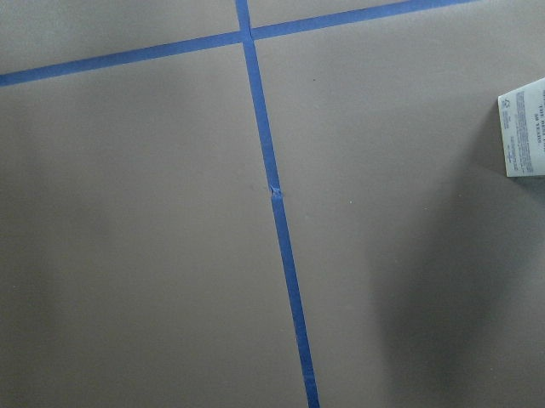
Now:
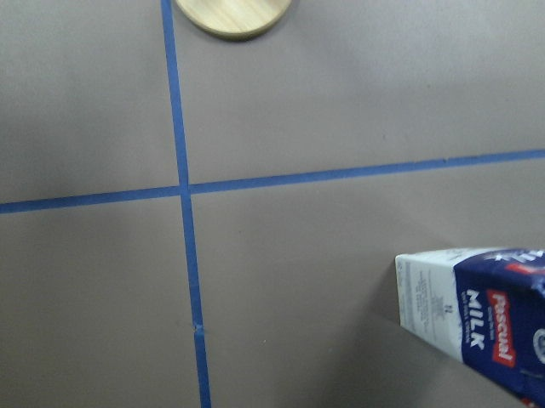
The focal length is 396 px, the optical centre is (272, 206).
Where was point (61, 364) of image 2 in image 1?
[131, 239]
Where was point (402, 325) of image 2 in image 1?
[509, 174]
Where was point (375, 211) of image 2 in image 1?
[473, 44]
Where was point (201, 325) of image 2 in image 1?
[278, 189]
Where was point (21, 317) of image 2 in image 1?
[82, 191]
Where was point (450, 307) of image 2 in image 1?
out of view
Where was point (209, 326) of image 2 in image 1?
[288, 189]
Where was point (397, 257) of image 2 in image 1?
[500, 97]
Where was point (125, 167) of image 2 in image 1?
[177, 13]
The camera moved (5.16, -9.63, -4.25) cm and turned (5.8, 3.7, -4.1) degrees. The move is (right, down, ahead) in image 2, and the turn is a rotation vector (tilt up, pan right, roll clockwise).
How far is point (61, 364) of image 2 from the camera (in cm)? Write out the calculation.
Match in image 1: (131, 239)
Lens distortion: small
With the camera's turn undone = (131, 239) rotated by (-5.8, -3.7, 4.1) degrees = (96, 270)
Shift in y = 270 - 364 = -94 px
Pixels from centre = 270 - 206 = 64 px
Depth = (focal length * move down - pixels from centre * move ahead) / shift = (396 * (-9.63) - 64 * (-4.25)) / (-94) = (-3813.48 - (-272)) / (-94) = -3541.48 / (-94) = 37.7 cm
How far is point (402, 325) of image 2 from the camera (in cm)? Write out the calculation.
Match in image 1: (509, 174)
Lens distortion: small
With the camera's turn undone = (509, 174) rotated by (-5.8, -3.7, 4.1) degrees = (476, 230)
Shift in y = 230 - 325 = -95 px
Pixels from centre = 230 - 206 = 24 px
Depth = (focal length * move down - pixels from centre * move ahead) / shift = (396 * (-9.63) - 24 * (-4.25)) / (-95) = (-3813.48 - (-102)) / (-95) = -3711.48 / (-95) = 39.1 cm
